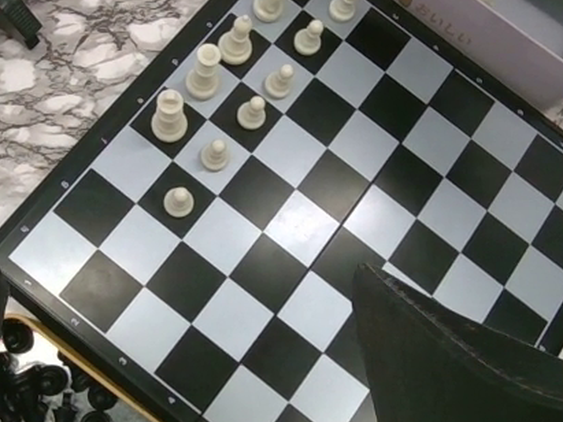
Prompt: How far is the spot at pixel 173,70 from me, looking through this camera? A rough figure will do. Don't use digits.
Response: thirty-four centimetres

Prompt: Tell me the distance from the camera to the spot at pixel 66,281. A rough figure will do. Don't use digits.
Response: thirty centimetres

Prompt: What's the distance to the spot at pixel 97,113 from the camera position? A rough figure will do. Don't use digits.
Response: thirty-four centimetres

Prompt: Report the depth value at the spot at pixel 351,40. A rough figure will do. Don't use digits.
Response: thirty-seven centimetres

Prompt: Give the depth of the spot at pixel 491,187 relative to the camera. A rough figure will do. Don't use digits.
Response: thirty-seven centimetres

Prompt: Say the depth of the spot at pixel 100,115. A rough figure will do. Don't use digits.
Response: thirty-four centimetres

